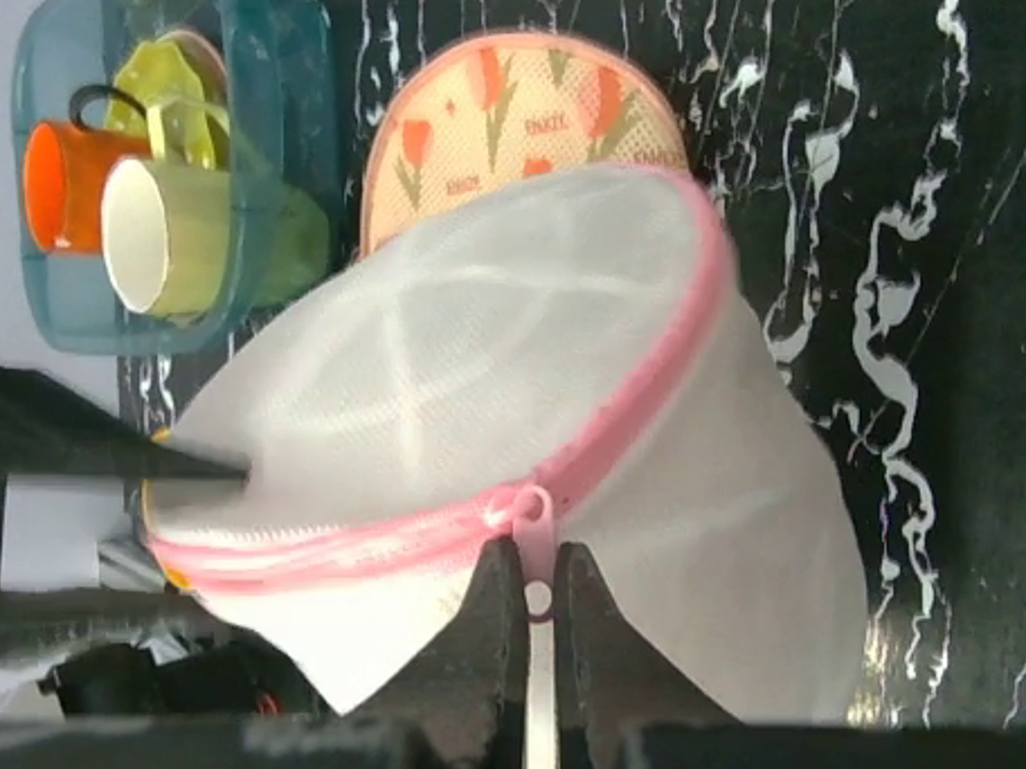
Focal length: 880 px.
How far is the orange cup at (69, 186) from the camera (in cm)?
61.6
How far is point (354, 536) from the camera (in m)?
0.17
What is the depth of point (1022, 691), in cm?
29.7
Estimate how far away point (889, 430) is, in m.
0.32
